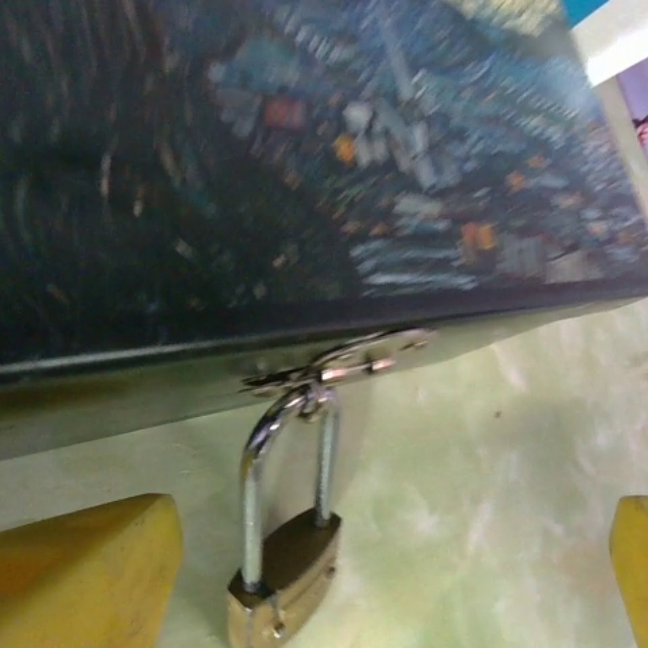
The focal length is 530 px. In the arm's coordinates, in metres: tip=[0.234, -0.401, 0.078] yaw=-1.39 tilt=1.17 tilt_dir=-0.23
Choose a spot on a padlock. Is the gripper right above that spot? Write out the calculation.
Padlock: pixel (278, 586)
Going straight down, the gripper lands at: (229, 520)
Gap right in the image ≈ 0.001 m
Gap up in the image ≈ -0.015 m
Image right, in the arm's axes = (cos(yaw), sin(yaw)) = (cos(-1.39), sin(-1.39)) = (0.180, -0.984)
Image up, in the arm's axes = (-sin(yaw), cos(yaw)) = (0.984, 0.180)
Move = gap right · image right + gap up · image up = 0.001 · (0.180, -0.984) + (-0.015) · (0.984, 0.180) = (-0.015, -0.004) m
Goal = tip + move = (0.234, -0.401) + (-0.015, -0.004) = (0.219, -0.405) m
Length of the move = √((-0.015)² + (-0.004)²) = 0.016 m
Lined up (within 0.02 m)? 0.016 < 0.02, so yes
